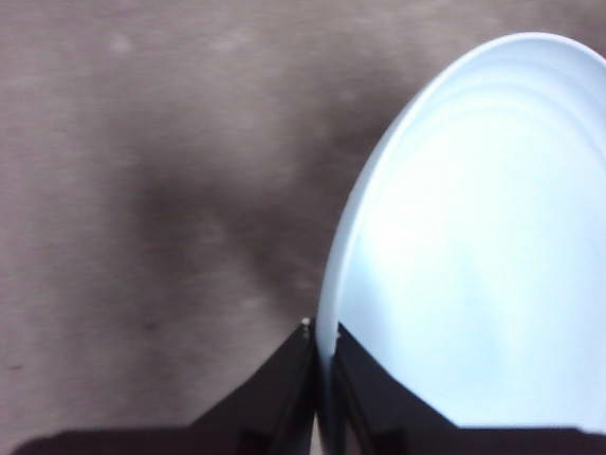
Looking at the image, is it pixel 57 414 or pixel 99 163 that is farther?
pixel 99 163

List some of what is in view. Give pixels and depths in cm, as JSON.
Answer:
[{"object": "plate", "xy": [503, 259], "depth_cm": 19.0}]

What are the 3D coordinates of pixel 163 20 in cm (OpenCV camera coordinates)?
(-9.9, -14.8, 35.3)

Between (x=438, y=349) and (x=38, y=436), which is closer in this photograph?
(x=438, y=349)

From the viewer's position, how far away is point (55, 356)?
0.273 metres

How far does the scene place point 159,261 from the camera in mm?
296

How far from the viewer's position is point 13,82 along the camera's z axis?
1.066 feet

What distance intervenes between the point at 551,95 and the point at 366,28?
21.5 cm

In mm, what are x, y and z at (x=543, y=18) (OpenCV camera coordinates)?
(199, -173, 396)

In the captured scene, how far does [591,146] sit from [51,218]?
0.962 ft

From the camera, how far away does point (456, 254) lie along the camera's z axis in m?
0.177

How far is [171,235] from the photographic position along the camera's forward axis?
0.302 metres

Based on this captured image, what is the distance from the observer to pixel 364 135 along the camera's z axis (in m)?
0.337

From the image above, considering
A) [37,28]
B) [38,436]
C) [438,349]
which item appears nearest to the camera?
[438,349]

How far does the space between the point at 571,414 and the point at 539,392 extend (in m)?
0.021

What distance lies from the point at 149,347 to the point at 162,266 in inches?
1.91

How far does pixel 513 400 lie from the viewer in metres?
0.188

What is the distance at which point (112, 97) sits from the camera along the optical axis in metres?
0.329
